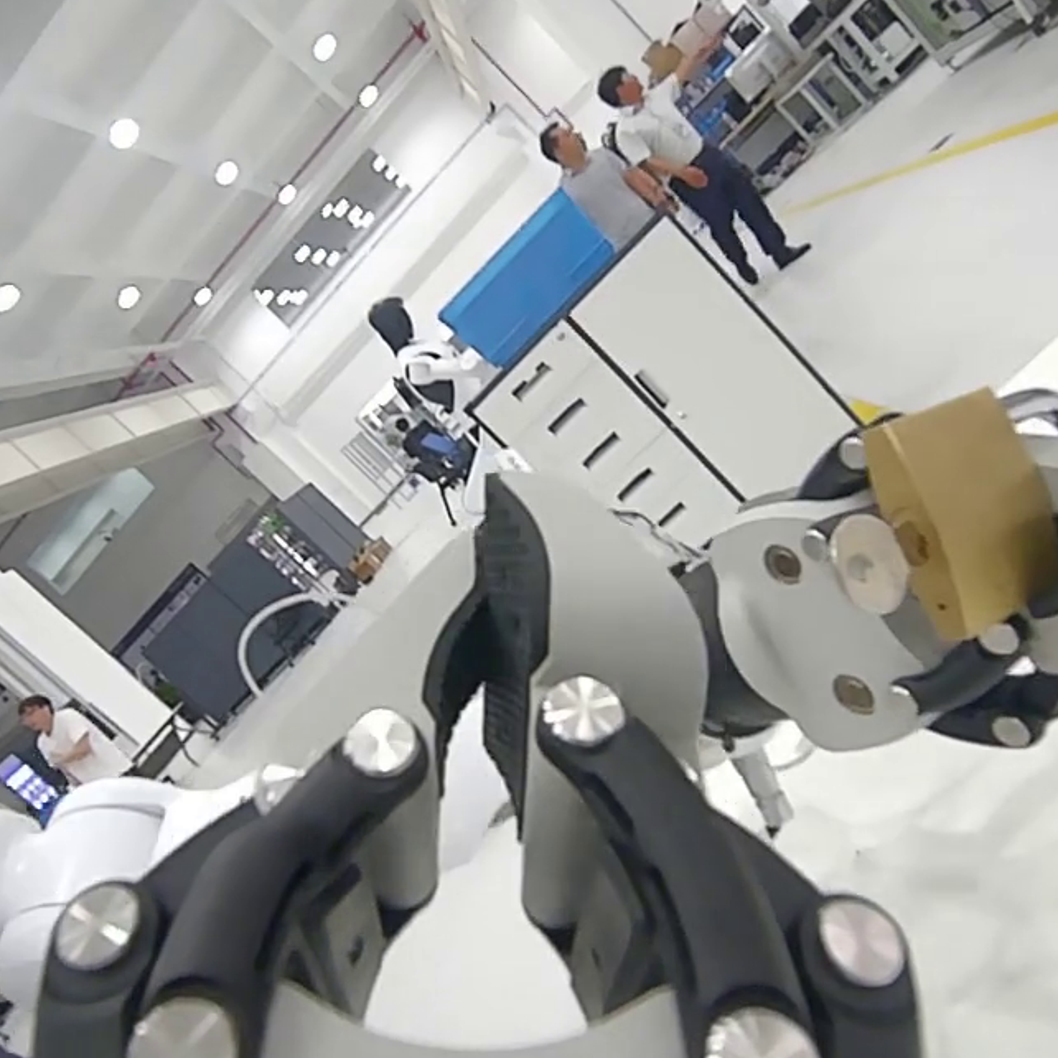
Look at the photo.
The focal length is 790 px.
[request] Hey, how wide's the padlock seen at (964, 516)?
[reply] 31 millimeters or so.
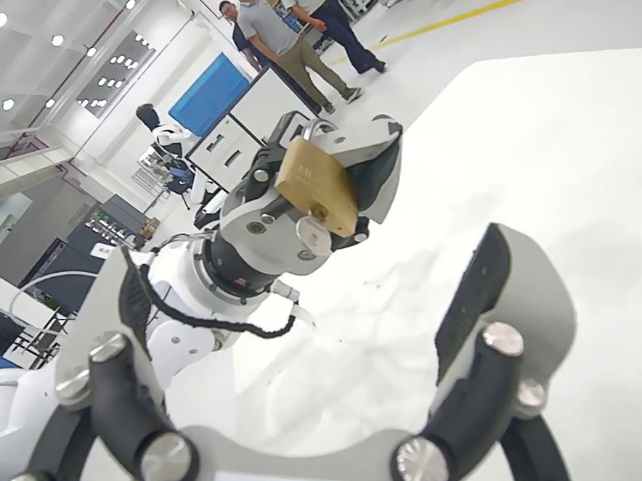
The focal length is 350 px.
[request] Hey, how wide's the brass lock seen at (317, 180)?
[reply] 32 millimeters or so.
